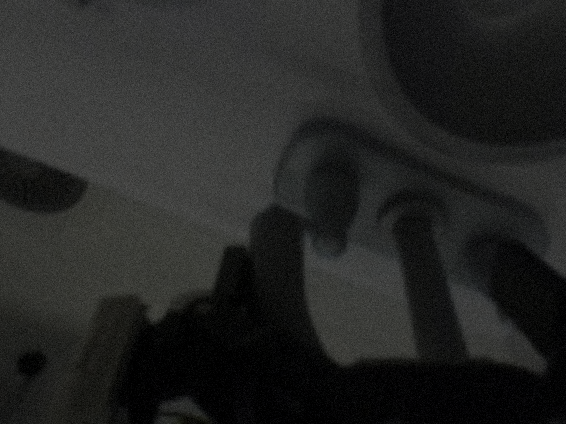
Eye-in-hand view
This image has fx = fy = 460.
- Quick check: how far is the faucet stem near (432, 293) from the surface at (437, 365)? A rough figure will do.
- approx. 12 centimetres
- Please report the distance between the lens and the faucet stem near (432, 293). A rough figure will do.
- approx. 21 centimetres
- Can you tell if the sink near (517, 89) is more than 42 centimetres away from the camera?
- no
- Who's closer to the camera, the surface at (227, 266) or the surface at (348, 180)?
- the surface at (227, 266)
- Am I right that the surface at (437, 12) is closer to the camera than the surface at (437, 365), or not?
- no
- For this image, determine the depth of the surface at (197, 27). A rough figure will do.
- approx. 25 centimetres
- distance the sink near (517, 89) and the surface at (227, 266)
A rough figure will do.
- approx. 18 centimetres
